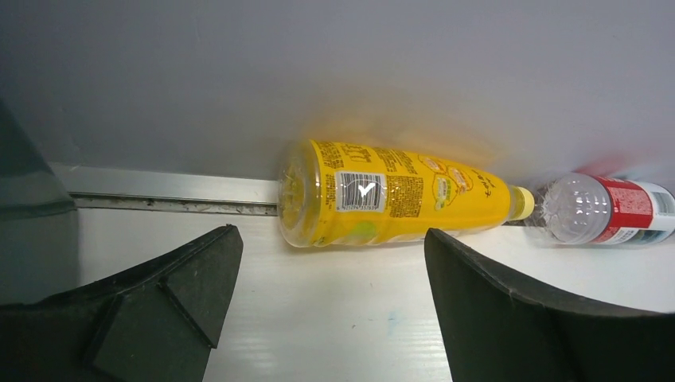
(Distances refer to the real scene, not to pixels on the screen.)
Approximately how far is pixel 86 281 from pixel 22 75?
0.372 feet

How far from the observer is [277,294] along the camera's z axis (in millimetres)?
231

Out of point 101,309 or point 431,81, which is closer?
point 101,309

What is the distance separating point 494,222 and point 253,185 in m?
0.188

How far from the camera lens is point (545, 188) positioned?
31.5 centimetres

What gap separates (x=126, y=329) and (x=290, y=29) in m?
0.133

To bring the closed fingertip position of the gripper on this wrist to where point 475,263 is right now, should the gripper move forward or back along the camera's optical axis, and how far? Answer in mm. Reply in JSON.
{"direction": "back", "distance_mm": 51}

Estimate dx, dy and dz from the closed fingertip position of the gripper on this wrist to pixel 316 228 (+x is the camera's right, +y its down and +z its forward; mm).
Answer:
(-9, 2, 38)

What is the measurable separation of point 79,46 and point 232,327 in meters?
0.169

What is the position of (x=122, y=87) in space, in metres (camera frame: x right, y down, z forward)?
(-0.114, -0.056, 0.178)

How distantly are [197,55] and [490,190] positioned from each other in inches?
8.26

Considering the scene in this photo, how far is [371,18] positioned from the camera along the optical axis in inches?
5.97

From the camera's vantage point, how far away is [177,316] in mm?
95

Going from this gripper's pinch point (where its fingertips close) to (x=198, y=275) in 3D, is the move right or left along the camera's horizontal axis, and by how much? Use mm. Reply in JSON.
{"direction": "left", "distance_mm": 40}

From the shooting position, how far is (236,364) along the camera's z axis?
0.679 feet

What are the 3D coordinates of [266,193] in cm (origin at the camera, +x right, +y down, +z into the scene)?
(-5.7, -0.1, 26.1)

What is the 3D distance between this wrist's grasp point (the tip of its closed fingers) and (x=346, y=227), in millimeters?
48

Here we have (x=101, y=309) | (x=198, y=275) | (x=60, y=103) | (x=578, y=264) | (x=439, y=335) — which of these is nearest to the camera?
(x=101, y=309)

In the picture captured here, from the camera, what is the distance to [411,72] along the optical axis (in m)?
0.183

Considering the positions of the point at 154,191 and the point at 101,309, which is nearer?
the point at 101,309

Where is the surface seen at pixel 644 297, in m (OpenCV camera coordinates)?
(0.301, 0.102, 0.340)

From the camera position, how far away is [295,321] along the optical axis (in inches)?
8.96

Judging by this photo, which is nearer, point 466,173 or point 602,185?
point 466,173

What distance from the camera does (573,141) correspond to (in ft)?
0.854

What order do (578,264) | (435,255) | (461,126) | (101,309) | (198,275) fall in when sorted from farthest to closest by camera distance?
1. (578,264)
2. (461,126)
3. (435,255)
4. (198,275)
5. (101,309)

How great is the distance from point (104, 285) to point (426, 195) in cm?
17.4

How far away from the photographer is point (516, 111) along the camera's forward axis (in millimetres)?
220
